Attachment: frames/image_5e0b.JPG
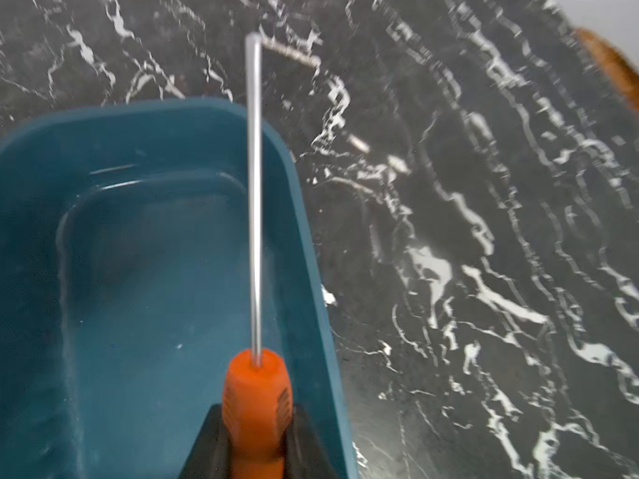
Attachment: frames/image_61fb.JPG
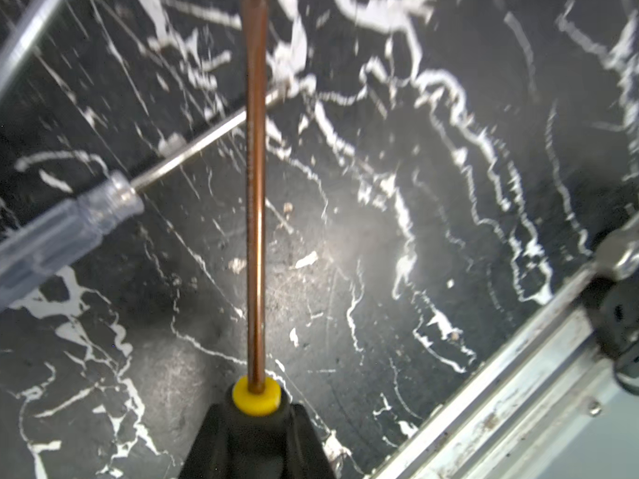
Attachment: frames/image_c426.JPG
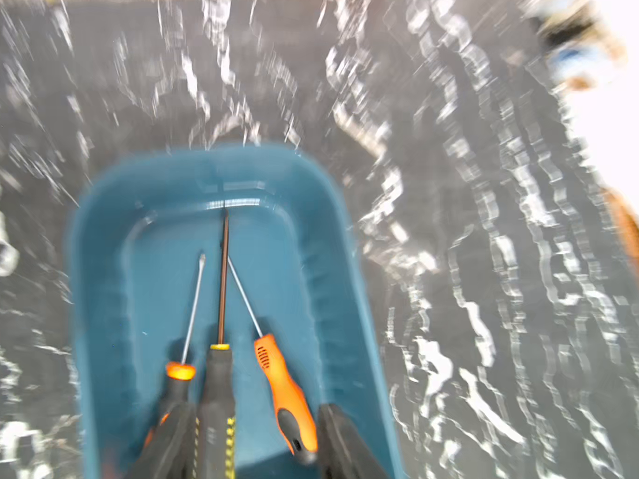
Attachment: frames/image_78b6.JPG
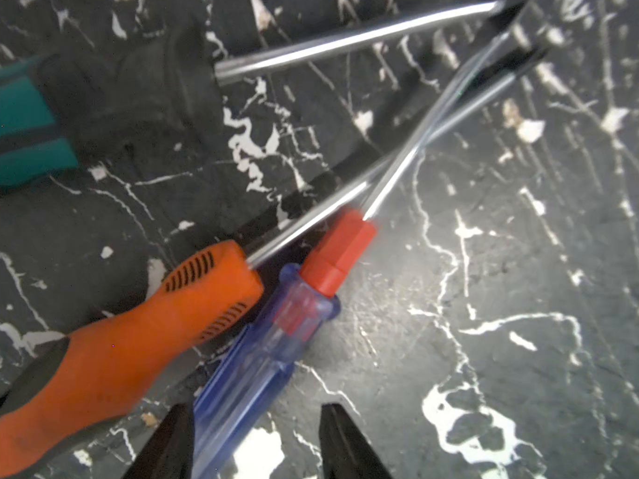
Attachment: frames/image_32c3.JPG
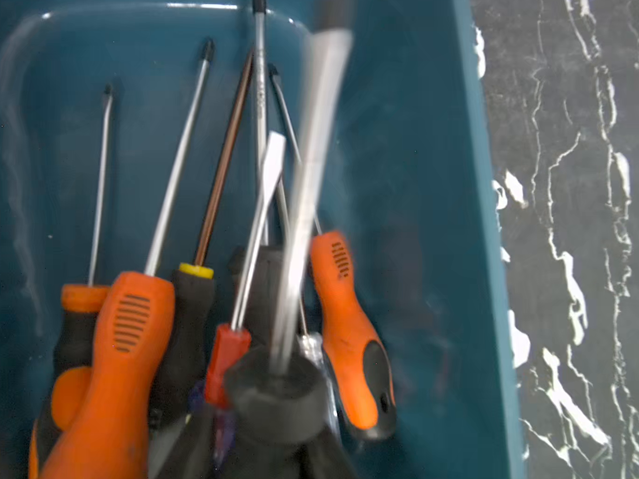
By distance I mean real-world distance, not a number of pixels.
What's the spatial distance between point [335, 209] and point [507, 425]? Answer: 0.092 m
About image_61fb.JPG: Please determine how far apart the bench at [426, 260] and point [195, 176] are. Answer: 0.118 m
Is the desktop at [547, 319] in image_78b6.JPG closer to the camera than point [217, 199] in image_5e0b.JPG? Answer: yes
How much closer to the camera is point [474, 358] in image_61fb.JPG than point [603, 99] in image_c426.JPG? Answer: 0.273 m
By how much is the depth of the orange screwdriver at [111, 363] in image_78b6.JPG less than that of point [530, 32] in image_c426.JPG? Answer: 0.343 m
